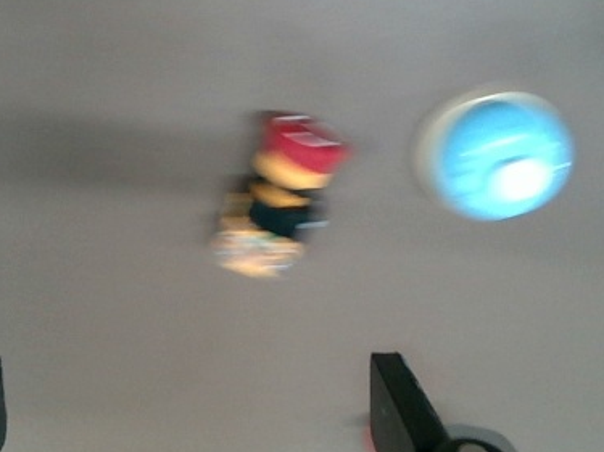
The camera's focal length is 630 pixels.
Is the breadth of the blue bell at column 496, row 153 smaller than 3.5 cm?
no
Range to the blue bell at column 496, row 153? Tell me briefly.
28.2 cm.
